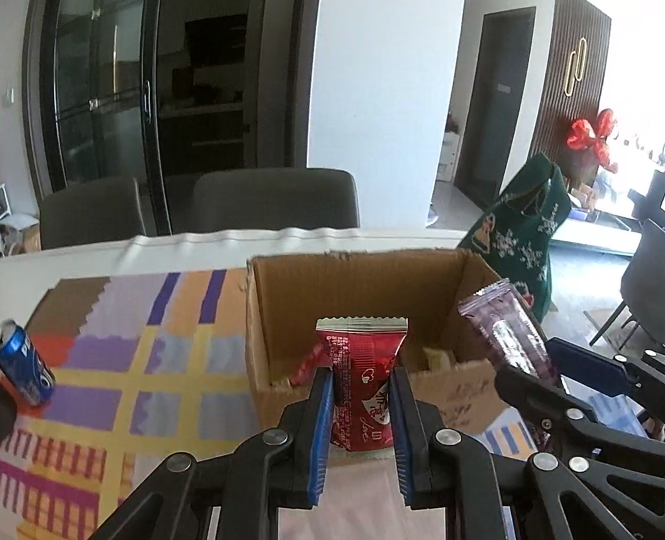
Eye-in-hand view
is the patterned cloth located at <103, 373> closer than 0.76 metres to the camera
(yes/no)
Yes.
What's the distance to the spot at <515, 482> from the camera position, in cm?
5.6 centimetres.
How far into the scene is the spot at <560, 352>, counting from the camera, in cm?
13.4 centimetres.
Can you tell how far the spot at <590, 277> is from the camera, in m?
1.949 metres.
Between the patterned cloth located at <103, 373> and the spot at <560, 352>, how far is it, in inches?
18.8 inches.
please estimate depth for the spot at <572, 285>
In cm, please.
183.5 centimetres.
